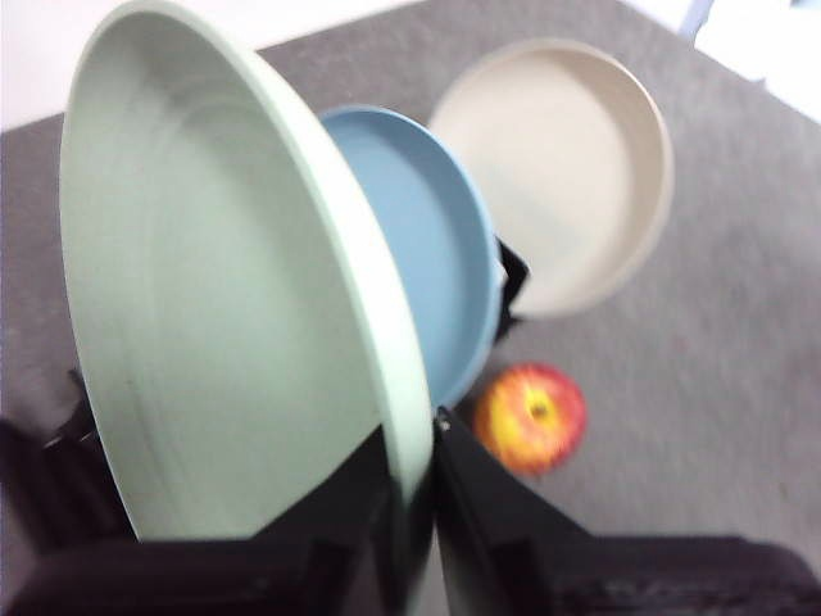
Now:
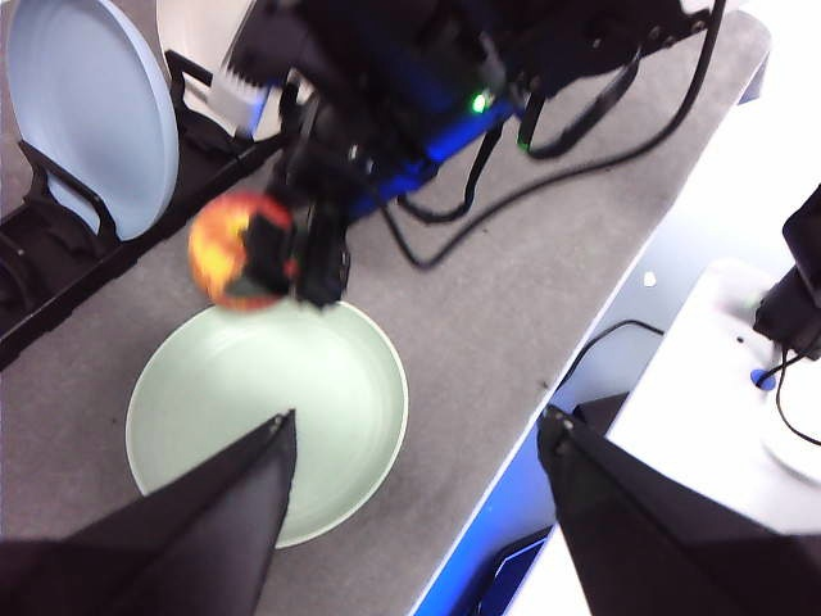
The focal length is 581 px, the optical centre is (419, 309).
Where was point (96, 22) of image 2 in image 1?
[404, 172]
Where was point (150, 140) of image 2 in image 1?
[431, 327]
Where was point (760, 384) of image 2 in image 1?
out of view
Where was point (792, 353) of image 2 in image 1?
out of view
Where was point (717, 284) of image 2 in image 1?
out of view
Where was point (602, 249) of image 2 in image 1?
out of view
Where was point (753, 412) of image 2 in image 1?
out of view
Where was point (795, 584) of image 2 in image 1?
on the gripper
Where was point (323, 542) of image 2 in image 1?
out of view
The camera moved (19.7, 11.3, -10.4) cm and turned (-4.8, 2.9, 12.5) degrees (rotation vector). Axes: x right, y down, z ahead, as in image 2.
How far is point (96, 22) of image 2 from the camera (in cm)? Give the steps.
Match in image 1: (404, 172)
Lens distortion: small
With the camera's turn undone = (404, 172) rotated by (4.8, -2.9, -12.5) degrees = (338, 129)
Parallax in x = 338 - 96 = 242 px
Pixels from centre = 338 - 419 = -81 px
Depth = (focal length * move right - pixels from centre * move ahead) / parallax = (581 * 19.7 - (-81) * (-10.4)) / 242 = (11445.7 - 842.4) / 242 = 10603.3 / 242 = 43.8 cm
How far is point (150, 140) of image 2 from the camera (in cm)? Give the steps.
Match in image 1: (431, 327)
Lens distortion: small
With the camera's turn undone = (431, 327) rotated by (4.8, -2.9, -12.5) degrees = (400, 279)
Parallax in x = 400 - 150 = 250 px
Pixels from centre = 400 - 419 = -19 px
Depth = (focal length * move right - pixels from centre * move ahead) / parallax = (581 * 19.7 - (-19) * (-10.4)) / 250 = (11445.7 - 197.6) / 250 = 11248.1 / 250 = 45.0 cm
